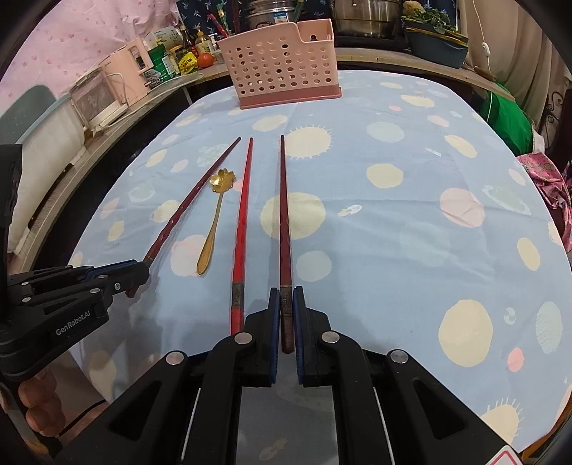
* **distance camera to the spot at [377, 78] (centimeters):** 35.9
* **the spot at [212, 243] camera depth (centimeters):** 18.0
* **the spot at [354, 251] / the spot at [212, 243] distance (centimeters):** 11.4
* **d(the spot at [363, 109], the spot at [377, 78]) (centimeters):** 20.9
* **further back: the spot at [446, 267] or the spot at [275, 112]:** spot at [275, 112]
* **larger camera distance the spot at [363, 109] or the spot at [354, 251]:** spot at [363, 109]
* **depth to the spot at [253, 382] (centimeters):** 6.4
